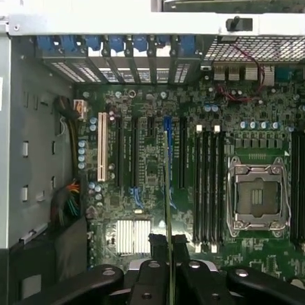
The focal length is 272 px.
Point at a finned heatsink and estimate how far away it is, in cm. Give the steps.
Position in the image: (131, 236)
Edges: (133, 219), (133, 254)
Span in pixels = 254 - 219 = 35 px
Real span: about 4.5 cm
Depth = focal length * real span / span in pixels = 272 * 4.5 / 35 = 35.0 cm
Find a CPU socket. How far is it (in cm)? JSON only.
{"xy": [255, 197], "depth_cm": 34.5}
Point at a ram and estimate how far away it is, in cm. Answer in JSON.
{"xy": [169, 250], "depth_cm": 12.7}
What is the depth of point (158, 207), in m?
0.35
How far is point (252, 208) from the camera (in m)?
0.34
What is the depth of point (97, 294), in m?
0.09
